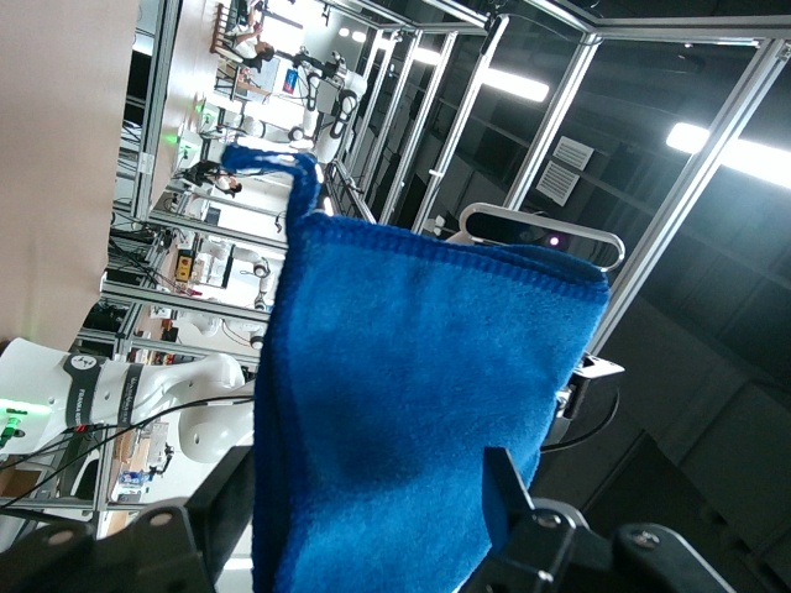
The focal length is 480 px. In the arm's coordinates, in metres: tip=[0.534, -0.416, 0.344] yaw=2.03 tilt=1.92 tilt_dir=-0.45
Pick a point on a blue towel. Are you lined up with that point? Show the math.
Blue towel: pixel (415, 352)
Going straight down, the gripper lands: left of the image
Error right in the image ~ 0.036 m
Error up in the image ~ -0.033 m
Image right, in the arm's axes = (cos(yaw), sin(yaw)) = (cos(2.03), sin(2.03)) = (-0.443, 0.896)
Image up, in the arm's axes = (-sin(yaw), cos(yaw)) = (-0.896, -0.443)
Move = error right * image right + error up * image up = 0.036 * (-0.443, 0.896) + (-0.033) * (-0.896, -0.443) = (0.014, 0.047) m
New position = tip + move = (0.534, -0.416) + (0.014, 0.047) = (0.548, -0.369) m
Length of the move = sqrt(0.014**2 + 0.047**2) = 0.049 m
Lined up (within 0.02 m)? 0.049 >= 0.02, so no
